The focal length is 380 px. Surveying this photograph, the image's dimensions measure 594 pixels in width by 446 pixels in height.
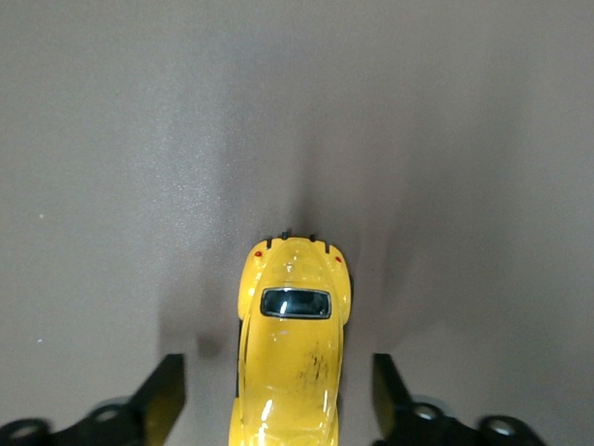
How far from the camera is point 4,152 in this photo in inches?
6.38

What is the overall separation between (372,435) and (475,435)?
3.53 inches

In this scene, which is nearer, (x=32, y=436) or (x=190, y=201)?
(x=32, y=436)

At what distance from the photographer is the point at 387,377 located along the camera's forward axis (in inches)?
5.16

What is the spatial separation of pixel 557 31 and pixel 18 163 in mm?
242

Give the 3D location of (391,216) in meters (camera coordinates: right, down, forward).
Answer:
(0.043, -0.003, 0.169)

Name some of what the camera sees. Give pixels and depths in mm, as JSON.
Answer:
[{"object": "yellow beetle car", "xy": [291, 356], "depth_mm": 137}]

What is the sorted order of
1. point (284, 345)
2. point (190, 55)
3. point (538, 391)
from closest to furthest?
1. point (284, 345)
2. point (190, 55)
3. point (538, 391)

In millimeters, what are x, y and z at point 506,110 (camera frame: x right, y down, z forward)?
(94, -51, 166)

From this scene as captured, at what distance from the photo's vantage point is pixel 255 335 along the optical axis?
13.9 centimetres

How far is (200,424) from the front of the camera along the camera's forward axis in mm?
177

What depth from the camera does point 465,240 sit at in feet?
0.56

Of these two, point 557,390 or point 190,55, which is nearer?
point 190,55

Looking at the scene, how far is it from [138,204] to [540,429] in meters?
0.22

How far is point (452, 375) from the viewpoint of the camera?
0.18 meters

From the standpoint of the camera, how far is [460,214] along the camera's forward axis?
170 mm

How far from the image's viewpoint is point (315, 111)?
0.537 feet

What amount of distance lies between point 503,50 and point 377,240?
0.10 m
